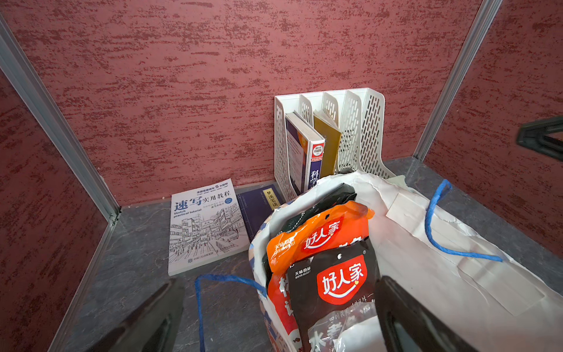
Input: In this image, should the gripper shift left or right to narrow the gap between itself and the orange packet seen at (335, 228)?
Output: Right.
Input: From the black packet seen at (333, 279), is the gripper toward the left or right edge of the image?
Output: Left.
